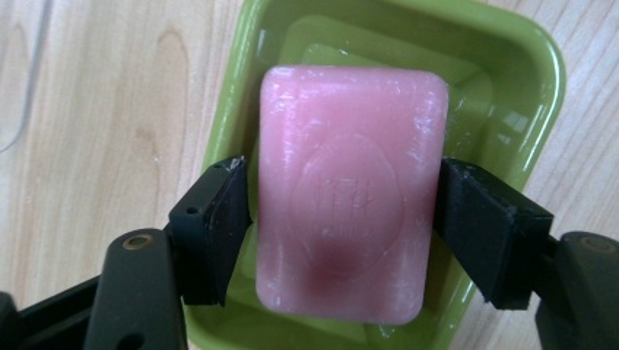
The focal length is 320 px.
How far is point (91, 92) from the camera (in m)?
0.131
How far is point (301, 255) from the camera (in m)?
0.084
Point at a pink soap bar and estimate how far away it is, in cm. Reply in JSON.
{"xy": [354, 120], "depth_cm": 7.5}
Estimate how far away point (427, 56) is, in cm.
11.5
